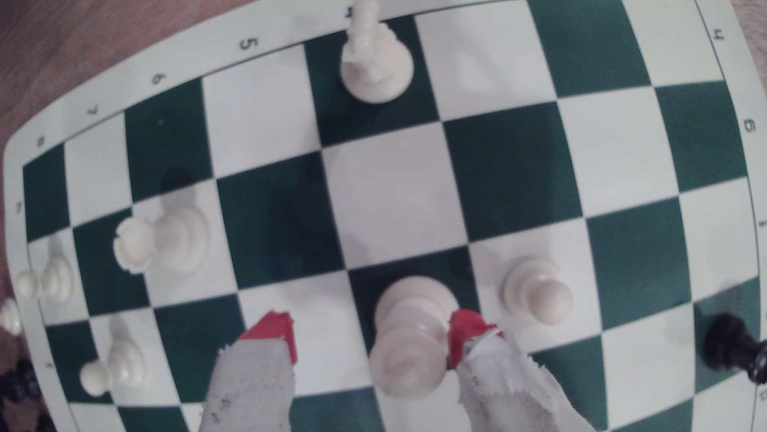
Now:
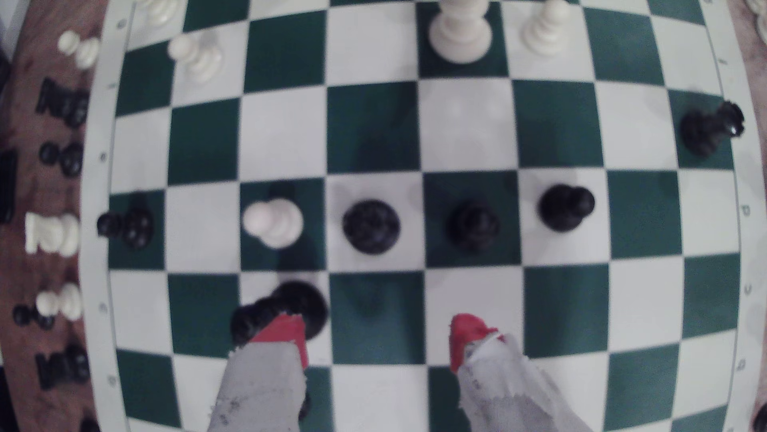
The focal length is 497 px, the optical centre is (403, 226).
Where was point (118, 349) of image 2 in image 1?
out of view
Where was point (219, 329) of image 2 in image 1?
out of view
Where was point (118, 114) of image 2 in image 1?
[69, 400]
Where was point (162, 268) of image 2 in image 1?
out of view
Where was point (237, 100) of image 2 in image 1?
[178, 411]
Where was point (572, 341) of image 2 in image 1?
out of view
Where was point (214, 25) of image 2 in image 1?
[117, 311]
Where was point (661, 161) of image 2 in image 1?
[675, 398]
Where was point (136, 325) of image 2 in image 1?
out of view
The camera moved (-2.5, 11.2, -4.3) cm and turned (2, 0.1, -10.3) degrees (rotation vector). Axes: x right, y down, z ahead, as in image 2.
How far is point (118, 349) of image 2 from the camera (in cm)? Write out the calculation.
Same point in image 1: out of view, so can't triangulate
Depth ≈ 19.3 cm
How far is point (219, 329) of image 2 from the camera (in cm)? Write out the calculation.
Same point in image 1: out of view, so can't triangulate
Depth ≈ 19.0 cm
